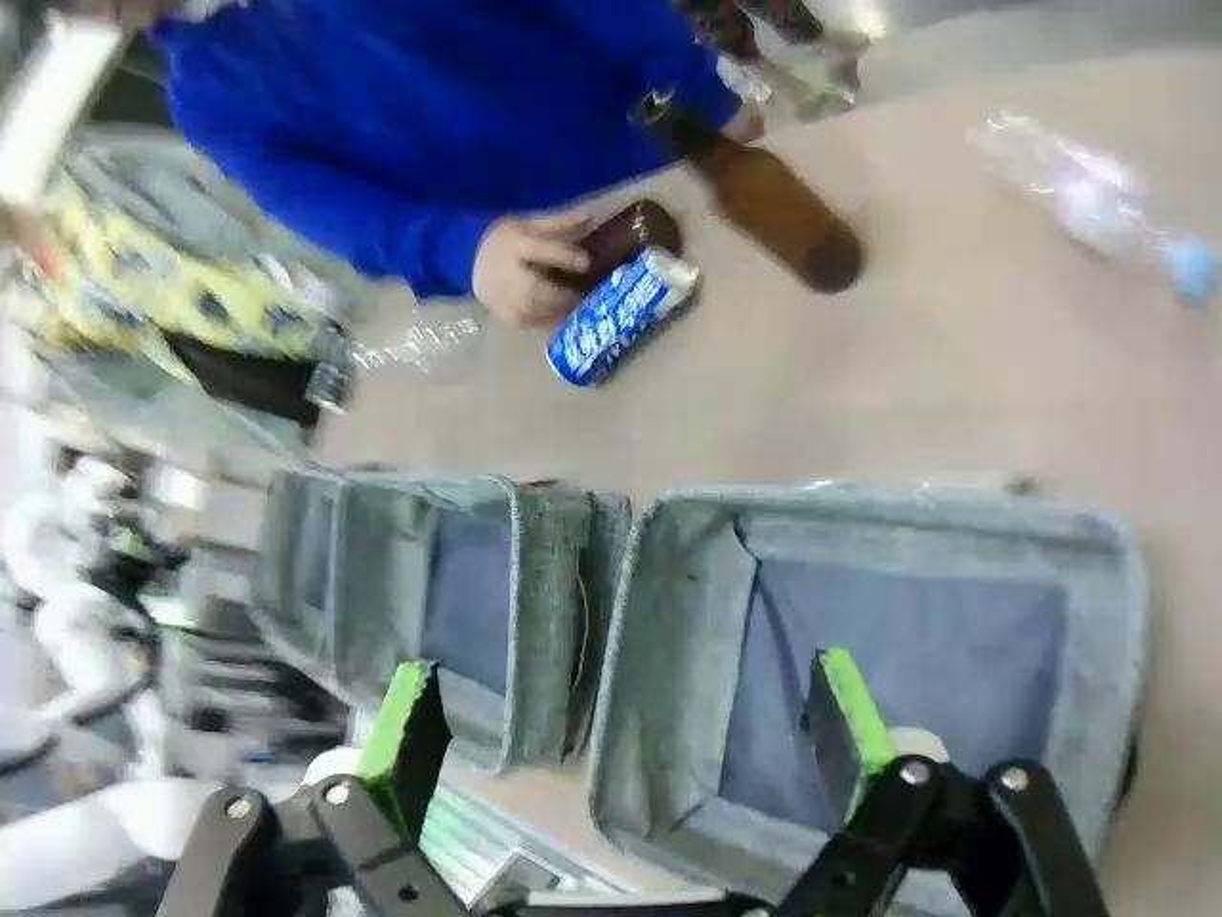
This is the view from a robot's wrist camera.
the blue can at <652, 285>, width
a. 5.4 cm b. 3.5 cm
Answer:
a
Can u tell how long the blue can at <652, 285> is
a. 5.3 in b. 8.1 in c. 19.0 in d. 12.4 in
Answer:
a
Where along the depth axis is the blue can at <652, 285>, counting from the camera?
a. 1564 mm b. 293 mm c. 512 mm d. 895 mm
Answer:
c
